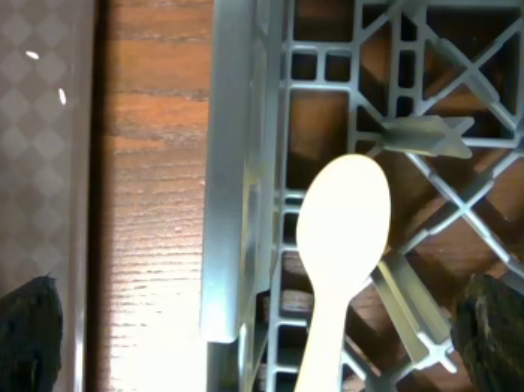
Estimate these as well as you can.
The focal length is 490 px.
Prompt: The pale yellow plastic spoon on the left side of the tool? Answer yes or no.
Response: No.

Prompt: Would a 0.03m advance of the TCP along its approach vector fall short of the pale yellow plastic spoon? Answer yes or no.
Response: Yes.

